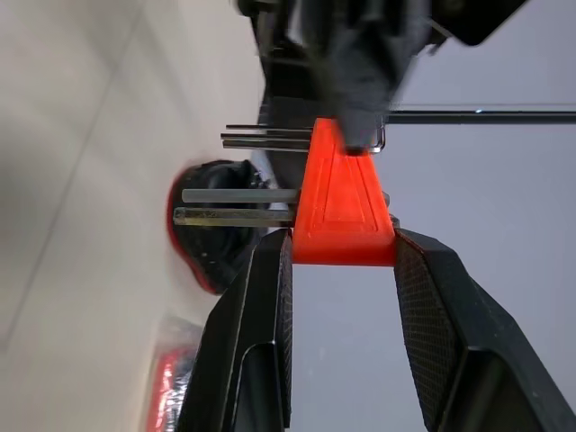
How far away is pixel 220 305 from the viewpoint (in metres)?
0.070

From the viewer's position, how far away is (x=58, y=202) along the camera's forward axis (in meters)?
0.219

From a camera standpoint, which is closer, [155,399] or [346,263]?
[346,263]

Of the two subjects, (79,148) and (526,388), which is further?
(79,148)

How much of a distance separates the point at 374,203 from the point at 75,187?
8.21 inches

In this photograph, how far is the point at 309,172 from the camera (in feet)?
0.365

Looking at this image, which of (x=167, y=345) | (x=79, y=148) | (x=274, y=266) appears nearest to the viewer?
(x=274, y=266)

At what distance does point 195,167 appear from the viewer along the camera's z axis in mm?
391

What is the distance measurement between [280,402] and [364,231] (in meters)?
0.048

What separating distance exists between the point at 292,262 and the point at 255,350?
38 millimetres

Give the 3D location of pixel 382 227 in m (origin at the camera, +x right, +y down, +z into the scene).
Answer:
(0.027, 0.003, 0.097)

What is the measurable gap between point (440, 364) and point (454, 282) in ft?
0.050

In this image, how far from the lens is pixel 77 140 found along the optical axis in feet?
0.766

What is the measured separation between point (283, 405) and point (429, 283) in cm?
3.6

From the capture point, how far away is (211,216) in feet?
0.381

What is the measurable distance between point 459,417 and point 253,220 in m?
0.073

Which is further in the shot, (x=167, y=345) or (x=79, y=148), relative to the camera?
(x=167, y=345)

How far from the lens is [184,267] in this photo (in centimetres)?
37.7

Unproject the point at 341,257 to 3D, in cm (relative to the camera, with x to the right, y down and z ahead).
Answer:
(1.5, 1.1, 9.5)

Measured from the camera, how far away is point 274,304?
6.5 cm

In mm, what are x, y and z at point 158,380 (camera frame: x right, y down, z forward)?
(-113, 149, 317)

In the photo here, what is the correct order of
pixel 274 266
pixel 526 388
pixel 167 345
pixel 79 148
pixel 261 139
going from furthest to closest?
pixel 167 345, pixel 79 148, pixel 261 139, pixel 274 266, pixel 526 388

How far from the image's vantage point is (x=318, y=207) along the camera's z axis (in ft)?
0.335
